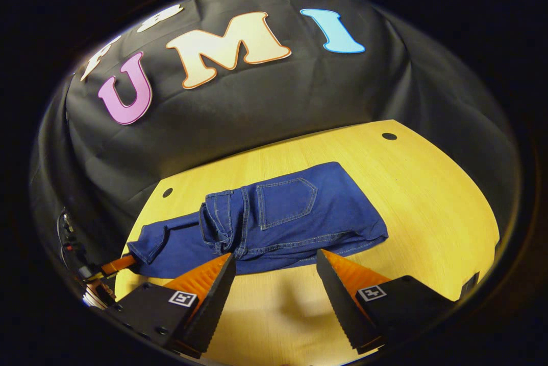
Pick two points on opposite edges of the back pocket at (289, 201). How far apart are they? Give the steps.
True span: about 12.0 cm
Endpoints: (258, 208), (315, 197)
Apparent span = sqrt((315 - 258)^2 + (208 - 197)^2) = 58 px
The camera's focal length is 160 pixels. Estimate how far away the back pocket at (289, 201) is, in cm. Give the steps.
Distance = focal length * true span / apparent span = 160 * 12.0 / 58 = 33.1 cm
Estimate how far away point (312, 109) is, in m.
0.517
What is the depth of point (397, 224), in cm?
23.6
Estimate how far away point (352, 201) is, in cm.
28.4
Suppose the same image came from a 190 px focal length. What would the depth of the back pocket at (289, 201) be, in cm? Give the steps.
Distance = focal length * true span / apparent span = 190 * 12.0 / 58 = 39.3 cm
